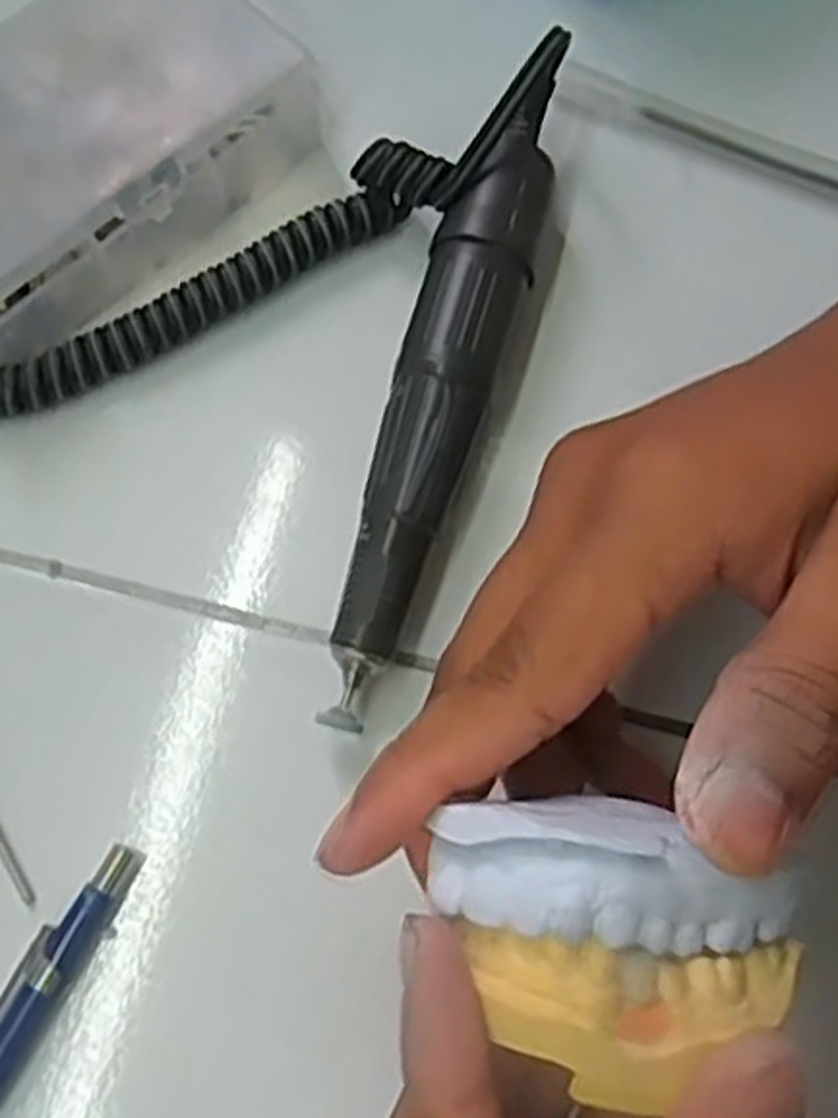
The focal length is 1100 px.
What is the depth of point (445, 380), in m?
0.274
